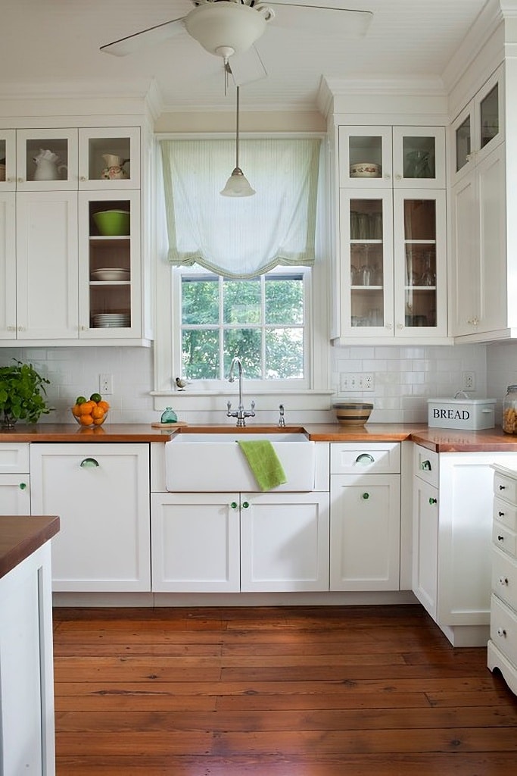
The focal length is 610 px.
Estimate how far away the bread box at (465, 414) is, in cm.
305.7
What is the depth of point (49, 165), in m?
3.258
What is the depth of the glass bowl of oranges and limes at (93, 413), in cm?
325.8
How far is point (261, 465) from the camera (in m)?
2.867
